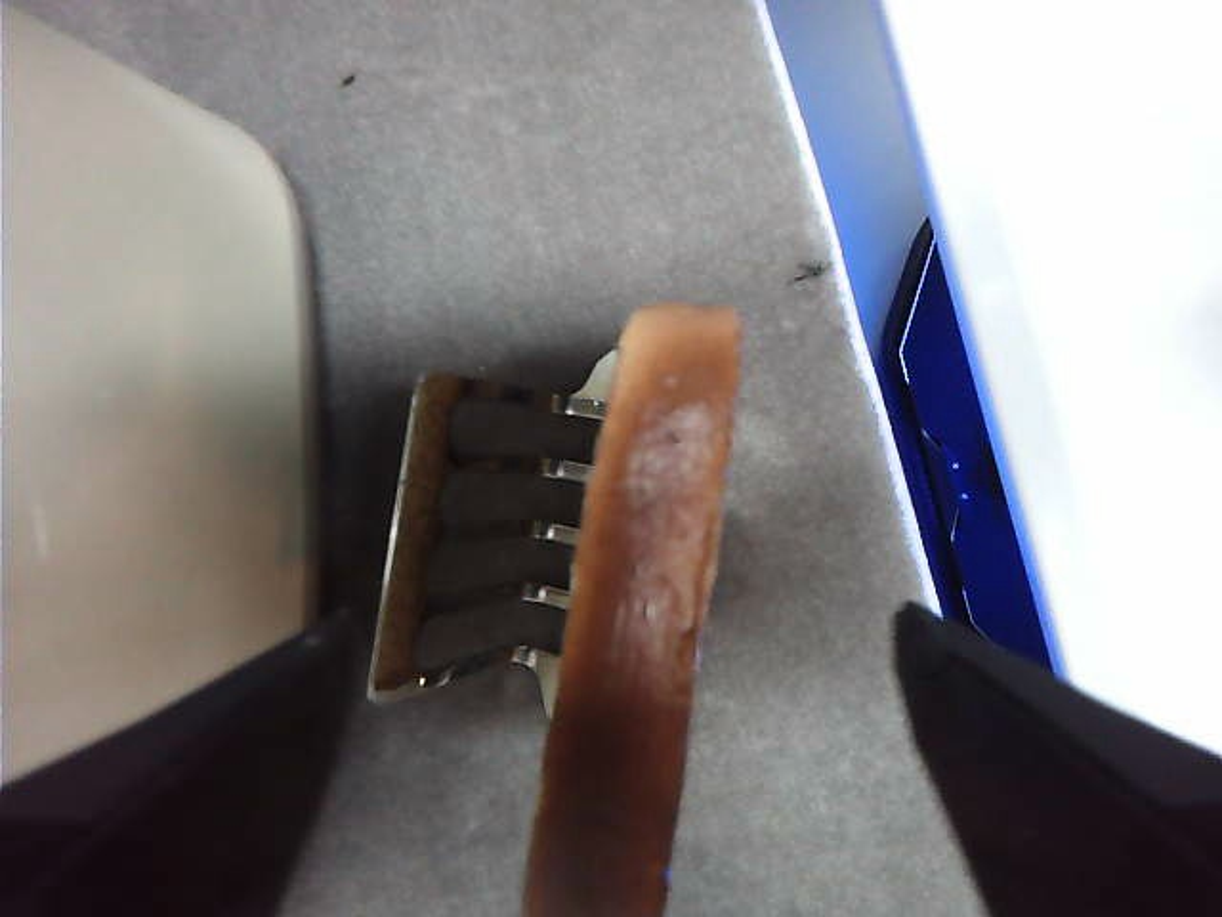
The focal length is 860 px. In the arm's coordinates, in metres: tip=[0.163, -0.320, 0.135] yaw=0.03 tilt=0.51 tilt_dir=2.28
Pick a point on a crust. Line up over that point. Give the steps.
Crust: pixel (640, 612)
Going straight down, the gripper lands at: (632, 668)
Offset right in the image ≈ 0.006 m
Offset up in the image ≈ 0.011 m
Image right, in the arm's axes = (cos(yaw), sin(yaw)) = (cos(0.03), sin(0.03)) = (1.000, 0.030)
Image up, in the arm's axes = (-sin(yaw), cos(yaw)) = (-0.030, 1.000)
Move = offset right · image right + offset up · image up = 0.006 · (1.000, 0.030) + 0.011 · (-0.030, 1.000) = (0.006, 0.011) m
Target = tip + move = (0.163, -0.320) + (0.006, 0.011) = (0.169, -0.309) m
Distance to move = √(0.006² + 0.011²) = 0.013 m
Lined up to begin with (within 0.02 m)? 0.013 < 0.02, so yes
